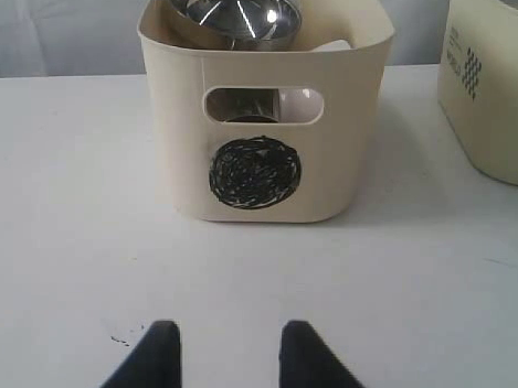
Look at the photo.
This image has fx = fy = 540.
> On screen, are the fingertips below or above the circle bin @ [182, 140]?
below
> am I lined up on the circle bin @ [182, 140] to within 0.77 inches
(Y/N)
N
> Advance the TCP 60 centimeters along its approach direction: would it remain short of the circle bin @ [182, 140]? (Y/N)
N
